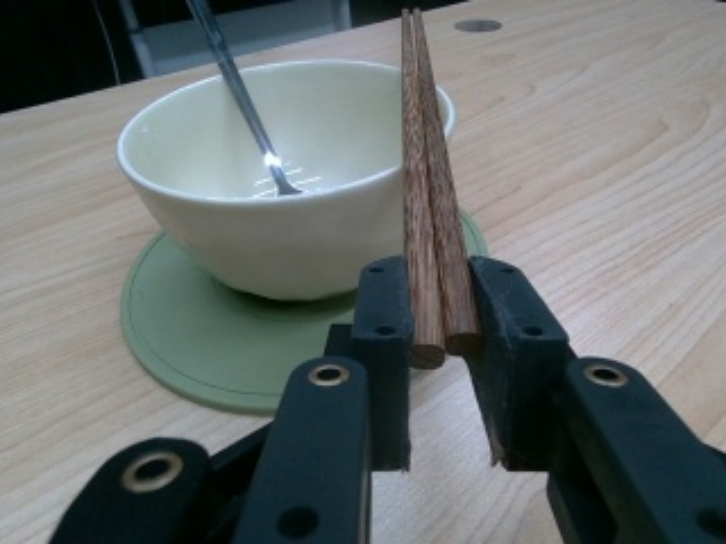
<question>The cream bowl near (268,241) or the round green coaster near (203,329): which one is nearer the camera? Answer in a sentence.</question>
<answer>Out of the cream bowl near (268,241) and the round green coaster near (203,329), closest to the camera is the cream bowl.</answer>
<question>Checking: how far is the metal fork near (241,96) from my camera right now? Answer in a sentence.</question>
<answer>From the lens, the metal fork near (241,96) is about 219 millimetres away.</answer>
<question>Using depth, how far is the round green coaster near (203,329) from the metal fork near (241,96)? Answer in a sentence.</question>
<answer>The 3D distance between the round green coaster near (203,329) and the metal fork near (241,96) comes to 103 millimetres.</answer>
<question>Compute the depth of the spot at pixel (155,205) in camera coordinates. Answer in a sentence.</question>
<answer>The range from the camera to the spot at pixel (155,205) is 158 millimetres.</answer>
